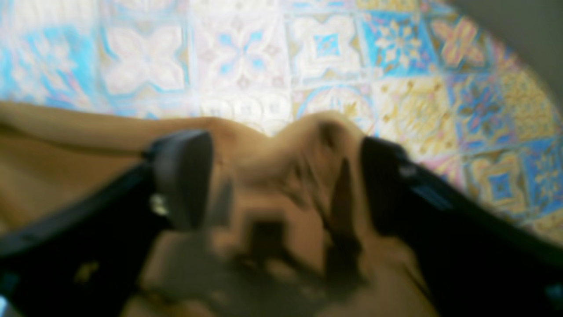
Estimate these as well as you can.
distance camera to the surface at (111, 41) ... 19.6 centimeters
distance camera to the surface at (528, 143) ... 27.7 centimeters
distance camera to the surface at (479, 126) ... 26.4 centimeters
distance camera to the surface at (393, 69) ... 25.0 centimeters
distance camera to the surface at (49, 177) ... 15.3 centimeters
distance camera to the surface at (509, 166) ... 26.4 centimeters
